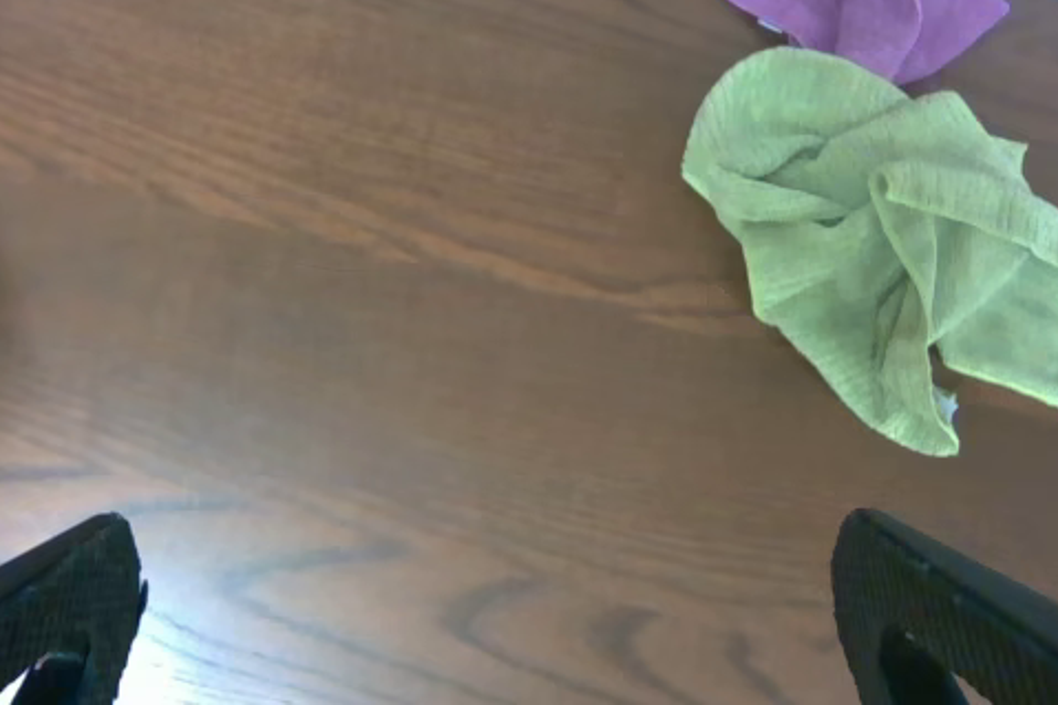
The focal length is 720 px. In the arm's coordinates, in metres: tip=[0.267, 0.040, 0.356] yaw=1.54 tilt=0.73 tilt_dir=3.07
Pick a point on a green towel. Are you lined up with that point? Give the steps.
Green towel: pixel (911, 253)
Where the gripper would land if lowered vertically: (454, 534)
Offset right in the image ≈ 0.274 m
Offset up in the image ≈ 0.164 m
Image right, in the arm's axes = (cos(yaw), sin(yaw)) = (cos(1.54), sin(1.54)) = (0.031, 1.000)
Image up, in the arm's axes = (-sin(yaw), cos(yaw)) = (-1.000, 0.031)
Move = offset right × image right + offset up × image up = 0.274 × (0.031, 1.000) + 0.164 × (-1.000, 0.031) = (-0.156, 0.279) m
Target = tip + move = (0.267, 0.040) + (-0.156, 0.279) = (0.111, 0.319) m
Length of the move = √((-0.156)² + 0.279²) = 0.320 m
Lined up (within 0.02 m)? 0.320 ≥ 0.02, so no
